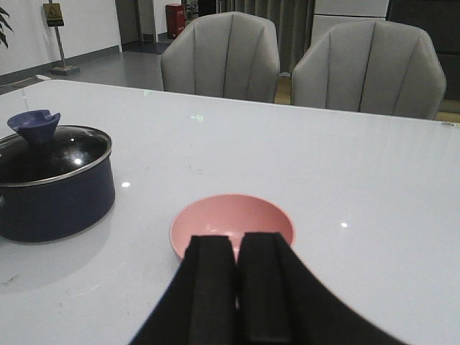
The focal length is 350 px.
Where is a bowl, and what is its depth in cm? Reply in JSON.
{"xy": [224, 215], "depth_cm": 44.0}
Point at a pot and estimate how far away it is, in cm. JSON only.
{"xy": [58, 190], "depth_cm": 41.6}
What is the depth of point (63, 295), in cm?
37.5
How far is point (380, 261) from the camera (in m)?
0.42
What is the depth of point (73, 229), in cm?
45.4
